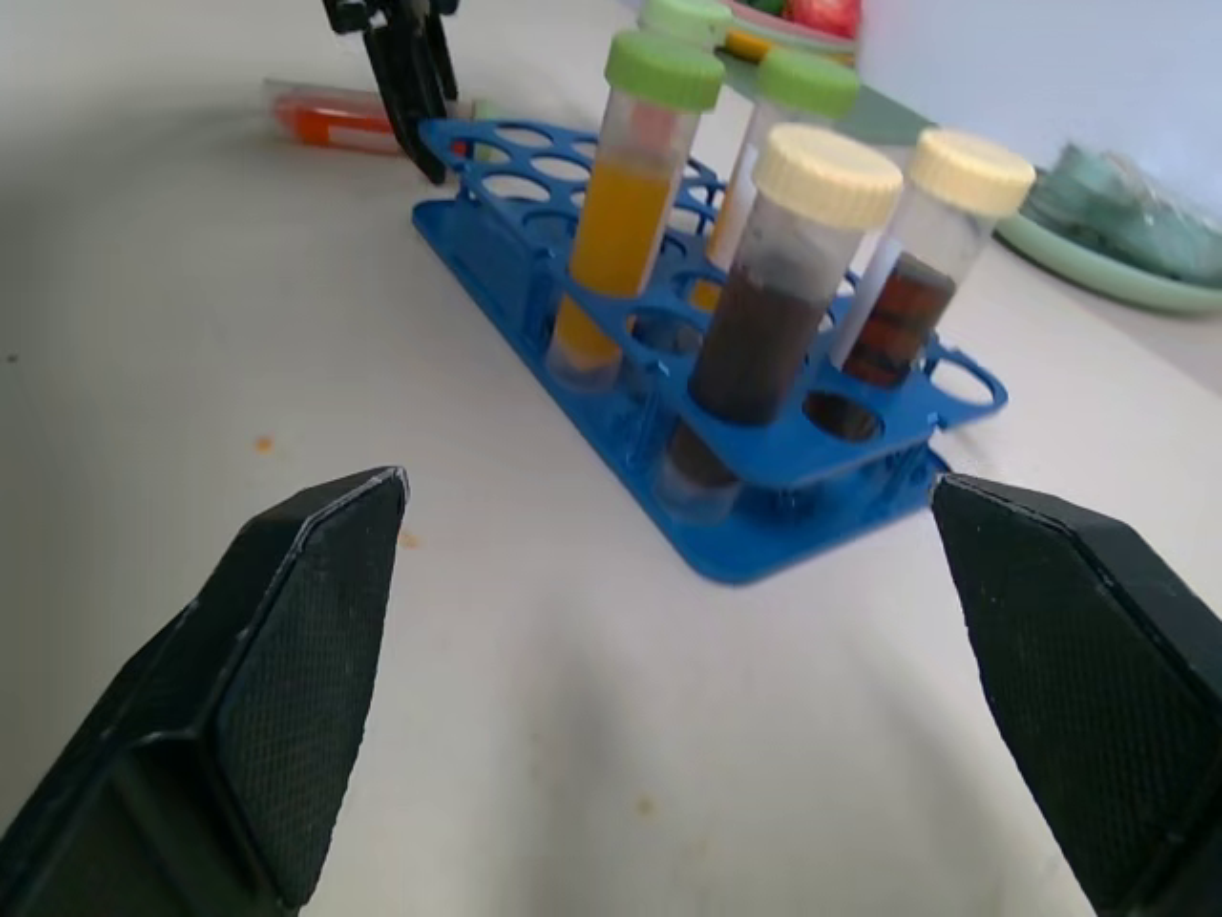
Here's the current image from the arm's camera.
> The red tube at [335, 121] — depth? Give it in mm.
380 mm.
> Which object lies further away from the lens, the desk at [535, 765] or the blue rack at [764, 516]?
The blue rack.
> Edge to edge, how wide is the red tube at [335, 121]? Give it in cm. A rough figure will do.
3 cm.
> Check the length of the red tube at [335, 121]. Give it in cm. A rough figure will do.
6 cm.
